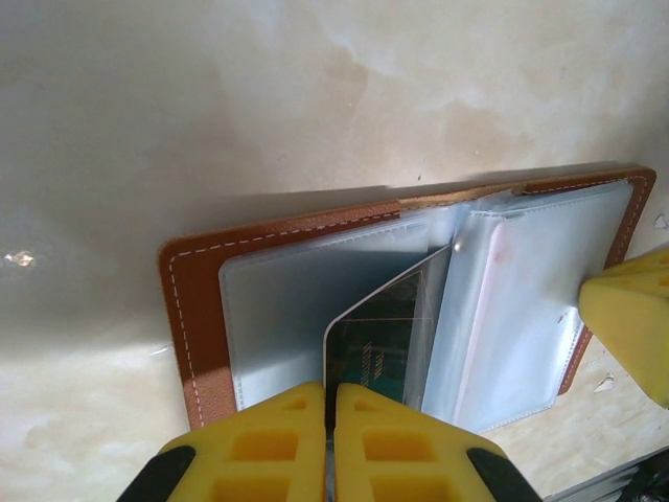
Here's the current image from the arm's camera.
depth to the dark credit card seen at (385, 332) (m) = 0.107
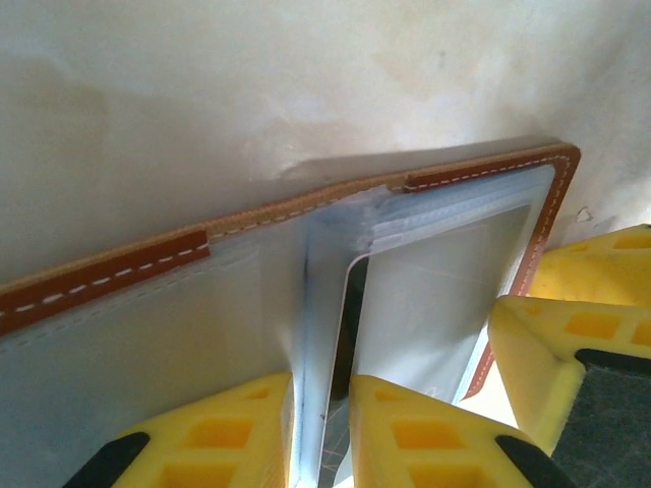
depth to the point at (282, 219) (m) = 0.073
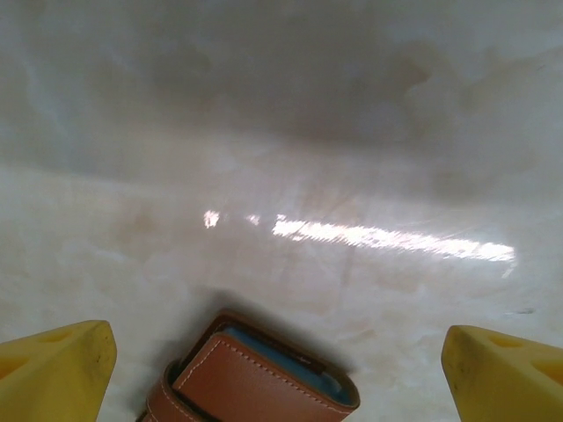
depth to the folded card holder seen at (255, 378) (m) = 0.147
